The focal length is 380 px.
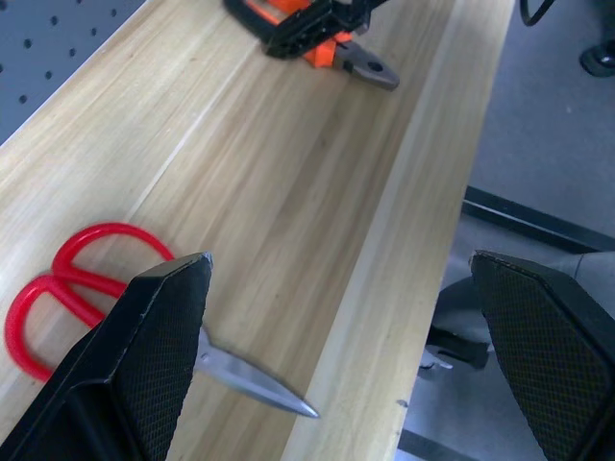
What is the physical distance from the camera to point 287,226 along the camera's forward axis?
232 millimetres

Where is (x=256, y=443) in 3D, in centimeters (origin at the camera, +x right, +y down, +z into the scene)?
(-2.5, 10.2, 18.3)

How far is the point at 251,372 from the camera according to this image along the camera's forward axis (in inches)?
7.64

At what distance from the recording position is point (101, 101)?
10.25 inches

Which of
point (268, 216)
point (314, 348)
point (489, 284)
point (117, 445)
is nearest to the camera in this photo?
point (117, 445)

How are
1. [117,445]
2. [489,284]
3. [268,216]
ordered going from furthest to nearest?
[268,216] → [489,284] → [117,445]

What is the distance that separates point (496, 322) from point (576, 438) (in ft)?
0.10

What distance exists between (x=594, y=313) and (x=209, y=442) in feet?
0.57

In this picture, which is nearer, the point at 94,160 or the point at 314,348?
the point at 314,348

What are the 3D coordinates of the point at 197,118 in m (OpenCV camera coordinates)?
(-0.075, -0.079, 0.261)

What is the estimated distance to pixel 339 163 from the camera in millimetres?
254

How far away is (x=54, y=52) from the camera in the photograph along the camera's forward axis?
10.08 inches

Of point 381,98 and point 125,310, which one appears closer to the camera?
point 125,310

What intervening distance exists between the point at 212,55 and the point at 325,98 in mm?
93

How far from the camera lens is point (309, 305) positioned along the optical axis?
213 millimetres

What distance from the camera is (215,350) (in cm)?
19.7

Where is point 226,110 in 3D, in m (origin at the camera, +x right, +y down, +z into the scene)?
(-0.056, -0.086, 0.266)

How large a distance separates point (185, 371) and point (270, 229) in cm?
15.2

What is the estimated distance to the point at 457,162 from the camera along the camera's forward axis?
26.2 centimetres

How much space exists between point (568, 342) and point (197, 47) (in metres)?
0.31

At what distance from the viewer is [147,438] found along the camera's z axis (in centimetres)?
6.6

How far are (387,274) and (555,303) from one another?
157mm

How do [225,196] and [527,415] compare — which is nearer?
[527,415]
